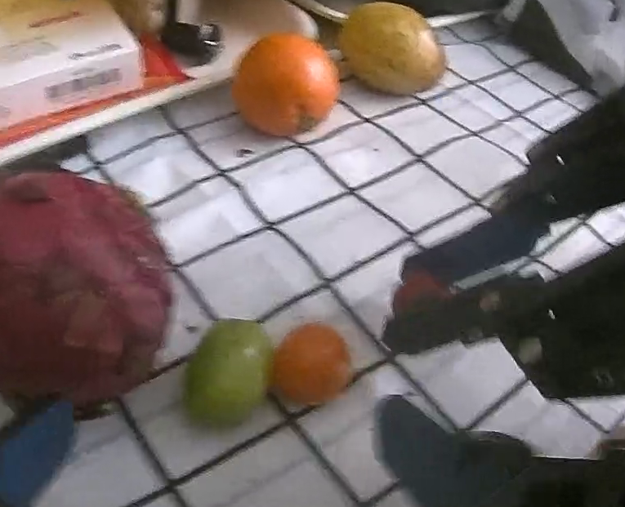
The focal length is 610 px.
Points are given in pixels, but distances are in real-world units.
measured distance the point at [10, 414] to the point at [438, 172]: 0.227 m
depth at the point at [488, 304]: 0.177 m
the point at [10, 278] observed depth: 0.146 m
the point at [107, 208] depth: 0.171 m
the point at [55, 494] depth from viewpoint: 0.171 m
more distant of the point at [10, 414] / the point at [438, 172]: the point at [438, 172]
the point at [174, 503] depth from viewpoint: 0.177 m
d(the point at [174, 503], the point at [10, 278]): 0.087 m
